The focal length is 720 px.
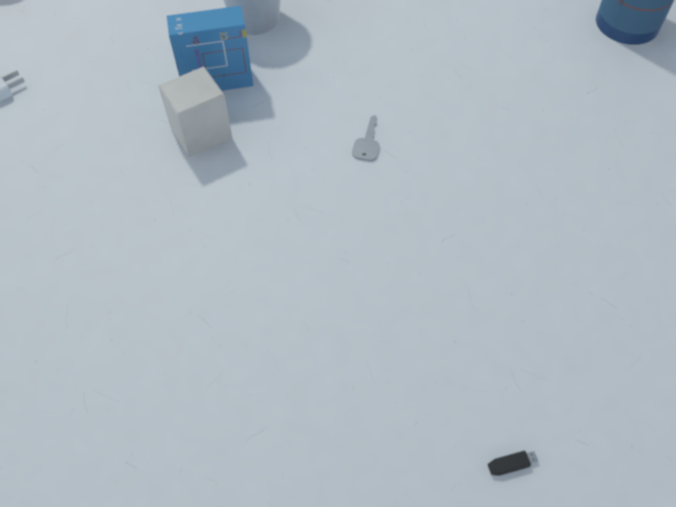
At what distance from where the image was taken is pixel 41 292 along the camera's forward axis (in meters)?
0.624

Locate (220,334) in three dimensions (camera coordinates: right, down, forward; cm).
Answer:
(-9.8, 6.7, 60.4)

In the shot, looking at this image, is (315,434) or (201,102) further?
(201,102)

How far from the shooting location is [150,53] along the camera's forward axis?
777 millimetres

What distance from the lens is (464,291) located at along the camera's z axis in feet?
2.050

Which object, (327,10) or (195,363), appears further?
(327,10)

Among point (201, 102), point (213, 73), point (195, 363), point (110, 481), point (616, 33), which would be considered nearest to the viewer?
point (110, 481)

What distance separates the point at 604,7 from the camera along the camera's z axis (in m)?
0.776

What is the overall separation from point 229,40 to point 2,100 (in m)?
0.248

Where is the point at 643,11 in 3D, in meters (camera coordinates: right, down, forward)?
(0.315, -0.250, 0.745)

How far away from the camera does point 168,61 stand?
2.529 ft

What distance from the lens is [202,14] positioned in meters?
0.690

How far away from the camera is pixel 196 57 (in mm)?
704

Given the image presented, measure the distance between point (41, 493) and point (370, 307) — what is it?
29.2 cm

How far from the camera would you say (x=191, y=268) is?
637 millimetres

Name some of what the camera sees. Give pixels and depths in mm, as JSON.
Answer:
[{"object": "box", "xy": [212, 45], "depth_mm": 695}, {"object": "key", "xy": [367, 144], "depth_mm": 707}, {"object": "plug", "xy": [511, 462], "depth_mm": 541}, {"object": "block", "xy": [196, 111], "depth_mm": 659}]

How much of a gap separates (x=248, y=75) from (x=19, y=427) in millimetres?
395

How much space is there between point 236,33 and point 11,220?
272mm
